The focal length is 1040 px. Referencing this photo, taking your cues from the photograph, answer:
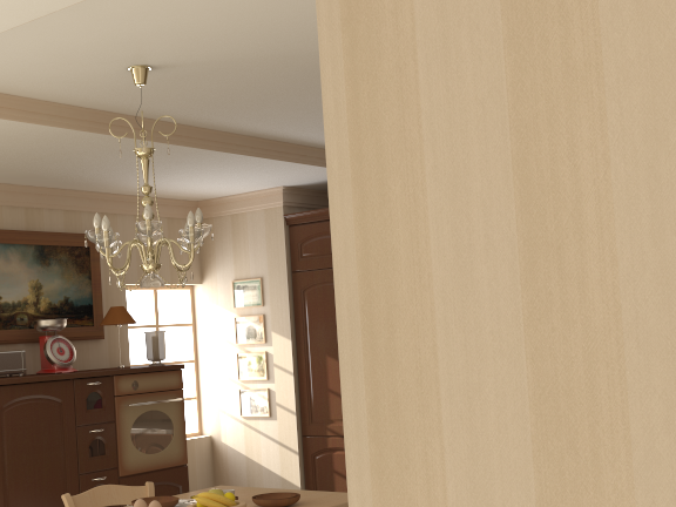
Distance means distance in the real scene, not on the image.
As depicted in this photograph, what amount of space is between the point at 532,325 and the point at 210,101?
3437 mm

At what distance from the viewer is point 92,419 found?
5903mm

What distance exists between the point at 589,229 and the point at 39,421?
4.57 metres

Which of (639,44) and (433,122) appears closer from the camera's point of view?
(639,44)

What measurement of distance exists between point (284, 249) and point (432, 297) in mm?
5352

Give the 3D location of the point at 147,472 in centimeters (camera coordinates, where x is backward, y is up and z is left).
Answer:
(-623, -134, 116)

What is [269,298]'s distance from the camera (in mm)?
7158

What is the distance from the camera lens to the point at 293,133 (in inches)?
228

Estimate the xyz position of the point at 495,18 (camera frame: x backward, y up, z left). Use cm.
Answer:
(-172, 38, -25)

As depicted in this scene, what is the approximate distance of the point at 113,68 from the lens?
4.17 meters

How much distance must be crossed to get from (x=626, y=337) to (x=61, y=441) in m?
4.67

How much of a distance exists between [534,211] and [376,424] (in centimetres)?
46

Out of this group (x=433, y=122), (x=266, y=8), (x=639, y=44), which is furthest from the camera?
(x=266, y=8)

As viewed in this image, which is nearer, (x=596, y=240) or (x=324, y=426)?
(x=596, y=240)

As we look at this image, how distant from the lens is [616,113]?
160 cm

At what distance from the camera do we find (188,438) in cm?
731

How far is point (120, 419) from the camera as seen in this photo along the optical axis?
19.9ft

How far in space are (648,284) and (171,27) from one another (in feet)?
8.28

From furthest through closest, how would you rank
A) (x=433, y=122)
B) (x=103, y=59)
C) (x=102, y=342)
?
(x=102, y=342) > (x=103, y=59) > (x=433, y=122)

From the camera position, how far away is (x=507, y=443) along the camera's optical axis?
1.68 meters

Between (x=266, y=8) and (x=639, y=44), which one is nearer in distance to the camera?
(x=639, y=44)

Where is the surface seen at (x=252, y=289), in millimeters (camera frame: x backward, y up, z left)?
(-7241, -250, 595)

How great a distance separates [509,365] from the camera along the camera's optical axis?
1685 mm
